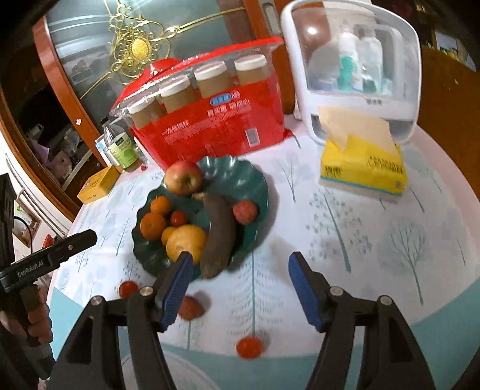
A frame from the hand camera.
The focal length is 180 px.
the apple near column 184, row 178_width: 2.7 in
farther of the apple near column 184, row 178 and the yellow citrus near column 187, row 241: the apple
